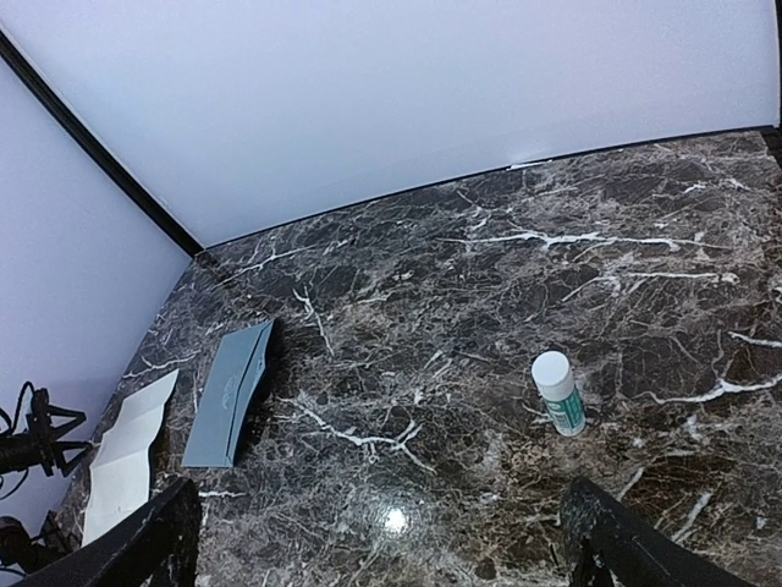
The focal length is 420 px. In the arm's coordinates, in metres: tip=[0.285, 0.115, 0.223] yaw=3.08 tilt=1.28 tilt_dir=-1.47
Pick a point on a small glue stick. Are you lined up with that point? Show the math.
Small glue stick: pixel (552, 373)
Where the gripper would land, going straight down: (535, 572)
Error right in the image ≈ 0.044 m
Error up in the image ≈ 0.100 m
Image right, in the arm's axes = (cos(yaw), sin(yaw)) = (cos(3.08), sin(3.08)) = (-0.998, 0.062)
Image up, in the arm's axes = (-sin(yaw), cos(yaw)) = (-0.062, -0.998)
Move = error right × image right + error up × image up = 0.044 × (-0.998, 0.062) + 0.100 × (-0.062, -0.998) = (-0.050, -0.097) m
Goal = tip + move = (0.285, 0.115) + (-0.050, -0.097) = (0.235, 0.018) m
Distance to move = √((-0.050)² + (-0.097)²) = 0.109 m
Lined up (within 0.02 m)? 0.109 ≥ 0.02, so no
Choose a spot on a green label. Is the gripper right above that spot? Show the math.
Green label: pixel (566, 412)
Where the gripper would land, going straight down: (535, 572)
Error right in the image ≈ 0.045 m
Error up in the image ≈ 0.093 m
Image right, in the arm's axes = (cos(yaw), sin(yaw)) = (cos(3.08), sin(3.08)) = (-0.998, 0.062)
Image up, in the arm's axes = (-sin(yaw), cos(yaw)) = (-0.062, -0.998)
Move = error right × image right + error up × image up = 0.045 × (-0.998, 0.062) + 0.093 × (-0.062, -0.998) = (-0.051, -0.090) m
Goal = tip + move = (0.285, 0.115) + (-0.051, -0.090) = (0.234, 0.025) m
Distance to move = √((-0.051)² + (-0.090)²) = 0.103 m
Lined up (within 0.02 m)? 0.103 ≥ 0.02, so no
